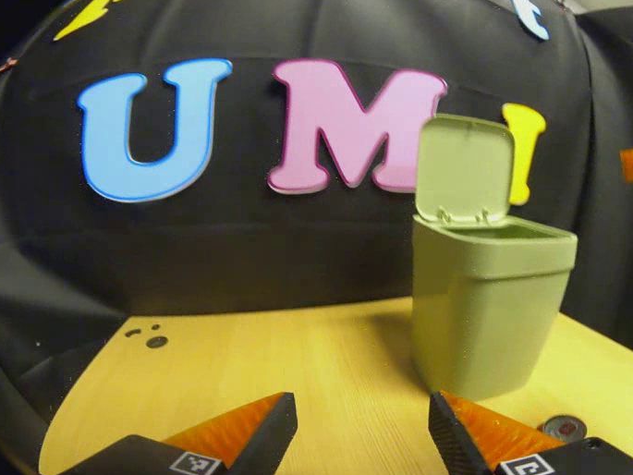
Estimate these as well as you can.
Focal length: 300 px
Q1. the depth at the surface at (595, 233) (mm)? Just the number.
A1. 672

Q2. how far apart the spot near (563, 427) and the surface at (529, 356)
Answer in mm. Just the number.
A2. 144

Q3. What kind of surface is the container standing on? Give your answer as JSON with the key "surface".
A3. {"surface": "light wooden tabletop"}

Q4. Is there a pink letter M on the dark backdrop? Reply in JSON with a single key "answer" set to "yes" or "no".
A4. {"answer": "yes"}

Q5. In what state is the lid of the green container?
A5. The lid is open, flipped up at the back.

